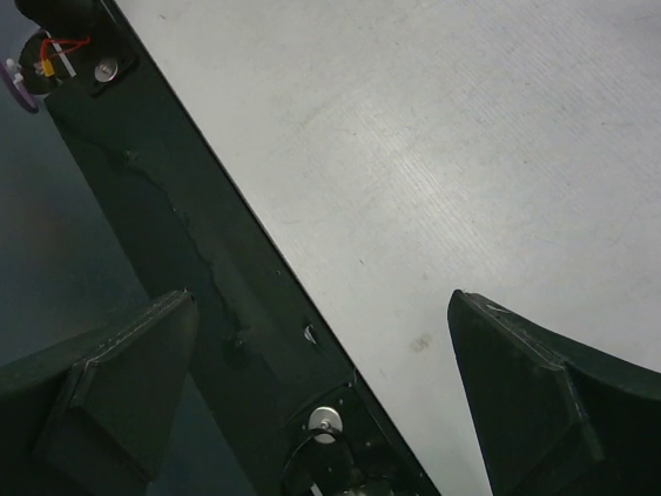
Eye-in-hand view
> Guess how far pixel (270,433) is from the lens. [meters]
Approximately 0.409 m.
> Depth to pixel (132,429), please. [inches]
Its depth is about 4.3 in.
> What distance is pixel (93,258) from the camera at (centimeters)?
48.3 cm or so.
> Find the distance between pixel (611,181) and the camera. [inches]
14.8 in or so.
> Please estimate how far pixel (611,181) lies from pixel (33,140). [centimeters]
Approximately 60.4 cm.
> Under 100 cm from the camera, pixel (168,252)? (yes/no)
Yes
